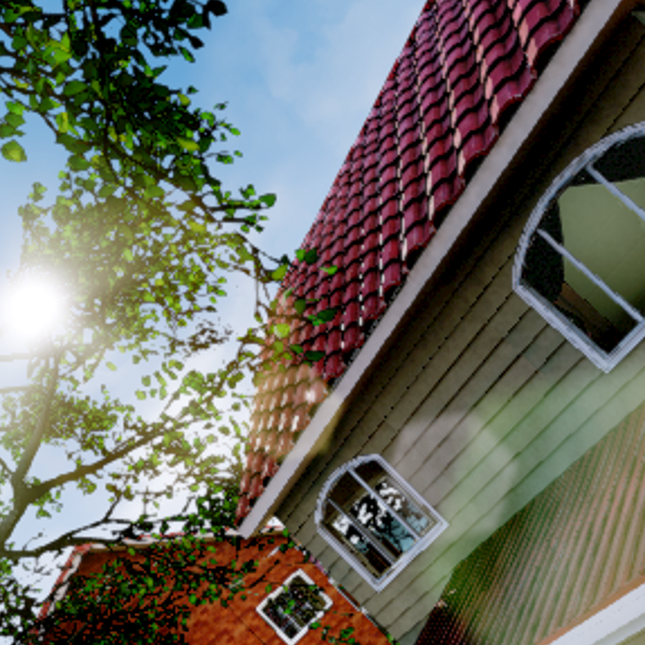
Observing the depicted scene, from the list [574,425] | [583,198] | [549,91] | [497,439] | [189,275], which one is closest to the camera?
[549,91]

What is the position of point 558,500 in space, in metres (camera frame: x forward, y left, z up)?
(7.18, -2.48, -1.88)

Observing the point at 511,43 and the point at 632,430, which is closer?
the point at 632,430

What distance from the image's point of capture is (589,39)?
6.15 metres

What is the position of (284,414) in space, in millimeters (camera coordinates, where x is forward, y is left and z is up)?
(10285, 517, -1388)

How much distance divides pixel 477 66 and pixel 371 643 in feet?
53.0

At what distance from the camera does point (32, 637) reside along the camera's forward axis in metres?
12.9

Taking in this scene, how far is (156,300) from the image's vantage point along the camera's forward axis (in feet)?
36.0

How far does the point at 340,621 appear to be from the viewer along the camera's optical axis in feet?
63.2

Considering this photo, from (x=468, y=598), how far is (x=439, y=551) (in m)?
1.79

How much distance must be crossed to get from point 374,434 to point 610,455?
131 inches

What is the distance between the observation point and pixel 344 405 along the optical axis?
9.11 m

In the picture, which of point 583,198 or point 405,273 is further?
point 583,198

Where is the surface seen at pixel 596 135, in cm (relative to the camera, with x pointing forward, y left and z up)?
(675, -251, 162)

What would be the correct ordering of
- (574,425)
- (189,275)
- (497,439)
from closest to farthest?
(574,425), (497,439), (189,275)

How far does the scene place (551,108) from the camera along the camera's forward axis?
6.64 metres

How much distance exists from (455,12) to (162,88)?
6.63m

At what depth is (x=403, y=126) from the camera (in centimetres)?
974

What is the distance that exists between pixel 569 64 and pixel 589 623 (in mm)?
4493

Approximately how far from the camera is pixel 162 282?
1044cm

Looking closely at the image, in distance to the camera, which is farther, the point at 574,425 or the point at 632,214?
the point at 632,214

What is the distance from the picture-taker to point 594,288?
10153 mm

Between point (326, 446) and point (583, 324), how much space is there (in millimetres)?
3983
